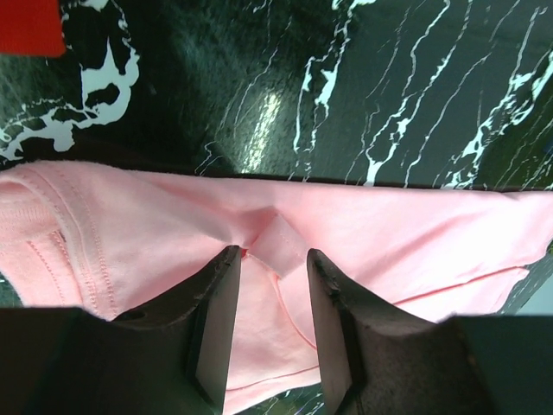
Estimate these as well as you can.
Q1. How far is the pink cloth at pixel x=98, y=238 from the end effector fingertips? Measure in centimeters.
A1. approx. 7.0 cm

